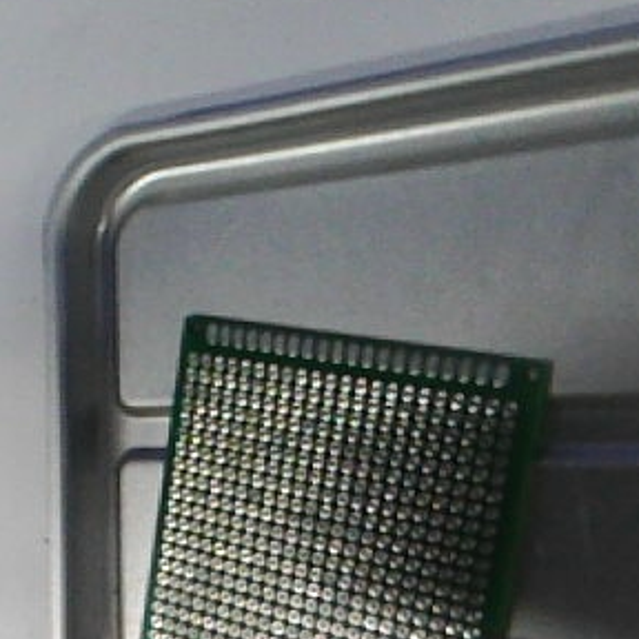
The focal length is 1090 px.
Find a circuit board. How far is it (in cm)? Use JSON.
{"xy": [345, 491], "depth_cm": 17.0}
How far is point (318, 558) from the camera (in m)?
0.17
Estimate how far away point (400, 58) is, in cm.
16.7
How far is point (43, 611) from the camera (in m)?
0.21
